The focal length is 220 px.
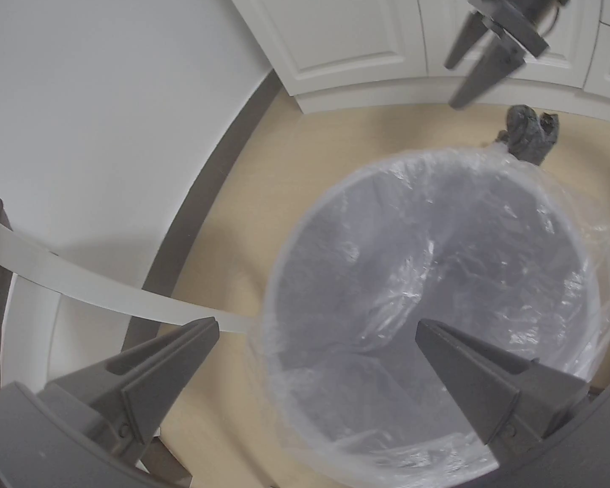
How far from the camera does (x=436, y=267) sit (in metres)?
0.219

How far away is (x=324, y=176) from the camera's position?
510mm

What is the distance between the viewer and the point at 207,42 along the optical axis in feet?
1.587

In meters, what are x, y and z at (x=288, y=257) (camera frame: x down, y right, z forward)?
(0.011, -0.013, 0.179)

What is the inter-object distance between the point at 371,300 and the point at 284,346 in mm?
109

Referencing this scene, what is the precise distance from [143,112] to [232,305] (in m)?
0.527

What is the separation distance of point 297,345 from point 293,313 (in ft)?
0.091

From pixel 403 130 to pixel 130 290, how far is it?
1.931 feet

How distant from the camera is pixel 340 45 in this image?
1.240 feet

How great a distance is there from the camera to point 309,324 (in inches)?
7.07

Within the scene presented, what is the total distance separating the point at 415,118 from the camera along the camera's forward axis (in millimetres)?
457

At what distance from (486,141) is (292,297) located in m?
0.512

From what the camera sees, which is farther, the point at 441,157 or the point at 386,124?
the point at 386,124

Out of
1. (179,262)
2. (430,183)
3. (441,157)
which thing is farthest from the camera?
(179,262)

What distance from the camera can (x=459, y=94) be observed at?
124mm

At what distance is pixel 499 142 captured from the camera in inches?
10.72

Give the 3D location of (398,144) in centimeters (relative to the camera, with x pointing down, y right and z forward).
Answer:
(-22.8, 22.0, 45.1)

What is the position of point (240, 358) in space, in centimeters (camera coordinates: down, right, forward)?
(23.5, -13.2, 41.9)

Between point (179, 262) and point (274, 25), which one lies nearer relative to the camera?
point (274, 25)

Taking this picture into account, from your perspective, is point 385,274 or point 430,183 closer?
point 430,183

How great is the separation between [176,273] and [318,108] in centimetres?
66.6

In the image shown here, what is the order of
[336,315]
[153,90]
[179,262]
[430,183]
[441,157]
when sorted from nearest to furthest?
[441,157] < [430,183] < [336,315] < [153,90] < [179,262]

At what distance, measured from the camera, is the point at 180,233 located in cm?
58.8
